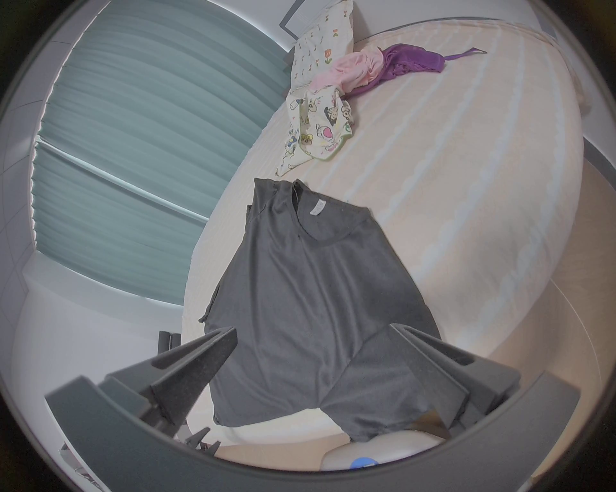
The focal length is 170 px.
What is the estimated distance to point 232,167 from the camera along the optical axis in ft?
4.704

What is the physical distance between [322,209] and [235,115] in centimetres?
154.8

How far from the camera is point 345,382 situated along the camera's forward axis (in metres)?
0.152

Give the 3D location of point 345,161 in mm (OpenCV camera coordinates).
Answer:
(70, -157, 285)

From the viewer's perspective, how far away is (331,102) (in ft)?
0.879

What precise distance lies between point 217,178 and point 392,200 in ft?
5.527

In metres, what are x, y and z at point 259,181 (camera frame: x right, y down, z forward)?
(-0.140, -0.190, 0.463)

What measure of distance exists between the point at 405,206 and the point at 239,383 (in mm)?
430

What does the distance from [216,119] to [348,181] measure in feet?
5.126

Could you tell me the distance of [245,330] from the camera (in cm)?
32.2

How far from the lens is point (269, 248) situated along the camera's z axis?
1.155 feet

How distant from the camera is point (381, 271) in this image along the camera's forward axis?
172mm

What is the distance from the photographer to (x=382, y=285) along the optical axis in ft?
0.547

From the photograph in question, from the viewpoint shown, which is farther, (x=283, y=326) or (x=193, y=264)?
(x=193, y=264)

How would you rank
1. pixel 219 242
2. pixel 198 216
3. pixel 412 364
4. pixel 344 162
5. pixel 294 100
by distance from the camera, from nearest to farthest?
pixel 412 364, pixel 344 162, pixel 294 100, pixel 219 242, pixel 198 216

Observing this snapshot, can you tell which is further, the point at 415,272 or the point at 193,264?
the point at 193,264

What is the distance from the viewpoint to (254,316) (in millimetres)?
312

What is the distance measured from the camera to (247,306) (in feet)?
1.141

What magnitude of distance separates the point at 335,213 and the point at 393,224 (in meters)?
0.095

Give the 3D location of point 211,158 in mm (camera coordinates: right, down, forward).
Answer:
(-883, -806, 1296)

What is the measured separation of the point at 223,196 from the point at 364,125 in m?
1.202

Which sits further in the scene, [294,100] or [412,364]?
[294,100]

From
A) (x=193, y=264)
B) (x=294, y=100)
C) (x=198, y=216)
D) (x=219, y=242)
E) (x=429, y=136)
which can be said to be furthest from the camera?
(x=198, y=216)
